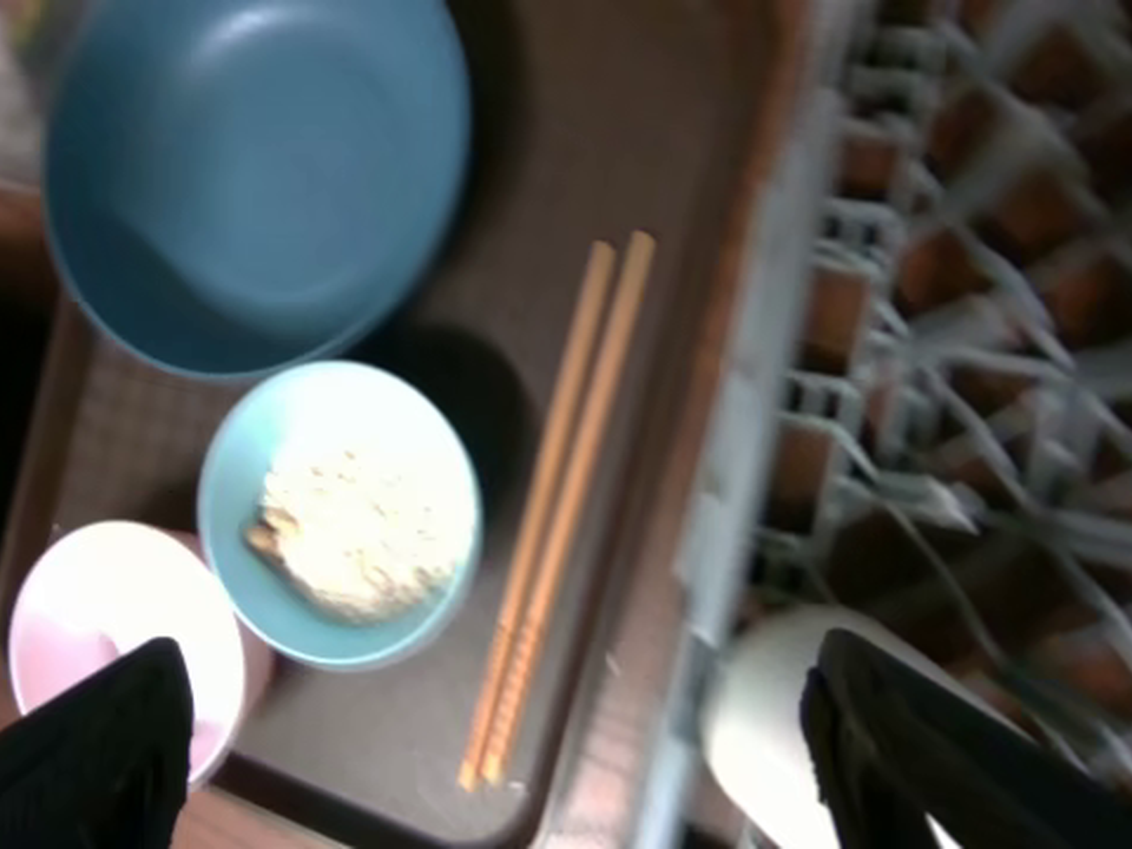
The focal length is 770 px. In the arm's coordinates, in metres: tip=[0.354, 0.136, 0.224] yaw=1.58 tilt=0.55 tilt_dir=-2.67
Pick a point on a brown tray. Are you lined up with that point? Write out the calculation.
Brown tray: at (621, 81)
Going straight down, the gripper lands at: (634, 540)
Gap right in the picture ~ -0.004 m
Gap up in the picture ~ 0.194 m
Picture right, in the arm's axes = (cos(yaw), sin(yaw)) = (cos(1.58), sin(1.58)) = (-0.009, 1.000)
Picture up, in the arm's axes = (-sin(yaw), cos(yaw)) = (-1.000, -0.009)
Move = gap right * picture right + gap up * picture up = -0.004 * (-0.009, 1.000) + 0.194 * (-1.000, -0.009) = (-0.194, -0.006) m
Goal = tip + move = (0.354, 0.136) + (-0.194, -0.006) = (0.160, 0.130) m
Distance to move = sqrt((-0.194)**2 + (-0.006)**2) = 0.194 m
Lined up (within 0.02 m)? 0.194 >= 0.02, so no
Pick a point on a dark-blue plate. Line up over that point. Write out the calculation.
Dark-blue plate: at (260, 130)
Going straight down, the gripper lands at: (634, 540)
Gap right in the picture ~ -0.175 m
Gap up in the picture ~ 0.190 m
Picture right, in the arm's axes = (cos(yaw), sin(yaw)) = (cos(1.58), sin(1.58)) = (-0.009, 1.000)
Picture up, in the arm's axes = (-sin(yaw), cos(yaw)) = (-1.000, -0.009)
Move = gap right * picture right + gap up * picture up = -0.175 * (-0.009, 1.000) + 0.190 * (-1.000, -0.009) = (-0.188, -0.177) m
Goal = tip + move = (0.354, 0.136) + (-0.188, -0.177) = (0.166, -0.041) m
Distance to move = sqrt((-0.188)**2 + (-0.177)**2) = 0.258 m
Lined up before moving (within 0.02 m)? 0.258 >= 0.02, so no
